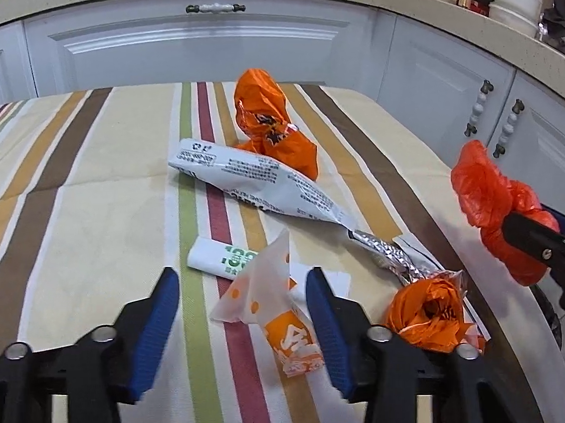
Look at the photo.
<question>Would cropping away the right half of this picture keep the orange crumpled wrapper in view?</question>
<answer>no</answer>
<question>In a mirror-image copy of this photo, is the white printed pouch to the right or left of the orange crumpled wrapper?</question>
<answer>right</answer>
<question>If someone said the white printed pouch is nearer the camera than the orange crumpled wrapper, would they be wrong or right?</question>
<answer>wrong</answer>
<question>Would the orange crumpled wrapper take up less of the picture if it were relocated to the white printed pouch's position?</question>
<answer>yes</answer>
